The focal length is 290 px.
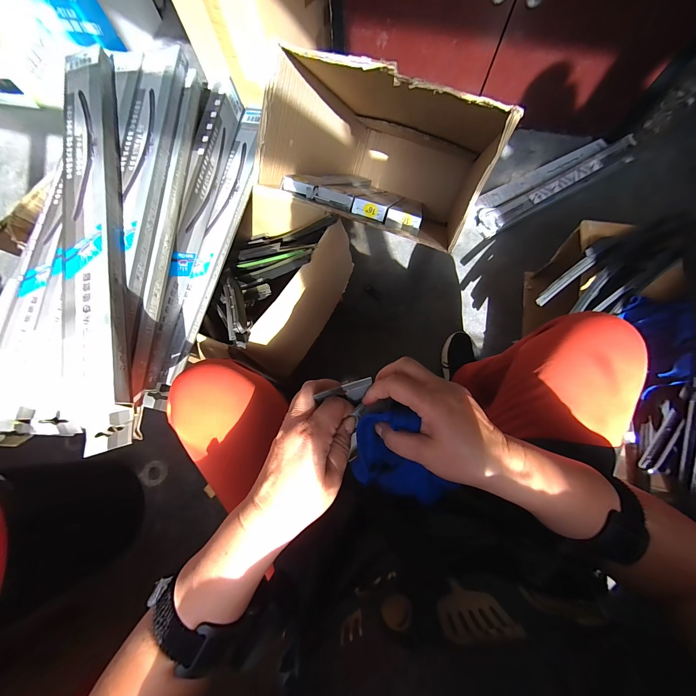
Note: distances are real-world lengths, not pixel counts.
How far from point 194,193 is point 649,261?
81.6 centimetres

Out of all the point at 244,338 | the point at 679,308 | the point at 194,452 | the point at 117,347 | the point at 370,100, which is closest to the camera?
the point at 117,347

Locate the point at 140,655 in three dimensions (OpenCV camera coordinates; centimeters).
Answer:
(-14.0, 20.8, 19.8)

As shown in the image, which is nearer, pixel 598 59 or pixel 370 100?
pixel 370 100

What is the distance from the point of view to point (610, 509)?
0.220 m

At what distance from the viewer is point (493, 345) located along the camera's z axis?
31.25 inches

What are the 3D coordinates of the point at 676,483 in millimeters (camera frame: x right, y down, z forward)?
(514, 211, 458)

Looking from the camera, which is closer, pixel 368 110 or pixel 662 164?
pixel 368 110

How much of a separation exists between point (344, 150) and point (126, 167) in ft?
1.722

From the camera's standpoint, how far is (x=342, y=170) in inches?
31.62

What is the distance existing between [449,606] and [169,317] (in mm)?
466

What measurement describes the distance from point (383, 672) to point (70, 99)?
2.322 ft

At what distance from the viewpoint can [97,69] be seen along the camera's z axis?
1.356 ft

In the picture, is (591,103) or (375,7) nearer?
(375,7)

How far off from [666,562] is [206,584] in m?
0.333

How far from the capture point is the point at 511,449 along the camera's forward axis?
226mm

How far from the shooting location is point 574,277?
60.5 cm

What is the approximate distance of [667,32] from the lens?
0.718 m

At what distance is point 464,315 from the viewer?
84.4 cm

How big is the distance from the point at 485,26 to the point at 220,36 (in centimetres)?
73.3

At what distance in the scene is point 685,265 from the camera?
0.526 meters

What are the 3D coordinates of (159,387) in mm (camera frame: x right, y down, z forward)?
(-272, 56, 421)

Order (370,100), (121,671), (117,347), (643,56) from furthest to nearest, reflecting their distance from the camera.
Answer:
(643,56) > (370,100) > (117,347) > (121,671)
